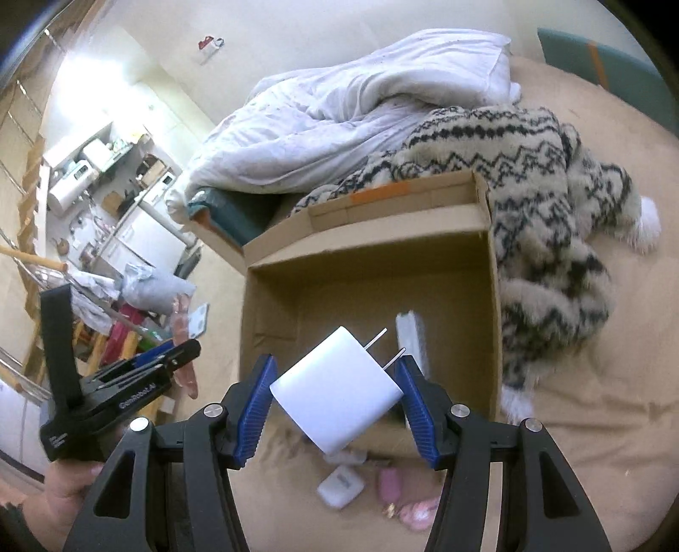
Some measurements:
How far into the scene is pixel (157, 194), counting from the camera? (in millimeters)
roughly 2229 millimeters
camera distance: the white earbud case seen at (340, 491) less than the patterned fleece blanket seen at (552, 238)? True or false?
false
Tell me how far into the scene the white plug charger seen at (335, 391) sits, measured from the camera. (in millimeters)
roughly 104 millimeters
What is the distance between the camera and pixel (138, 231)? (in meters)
roughly 2.021 meters
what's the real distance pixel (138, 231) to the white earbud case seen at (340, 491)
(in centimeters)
roughly 282.0 centimeters
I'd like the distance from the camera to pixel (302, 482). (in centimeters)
roughly 28.3 centimeters
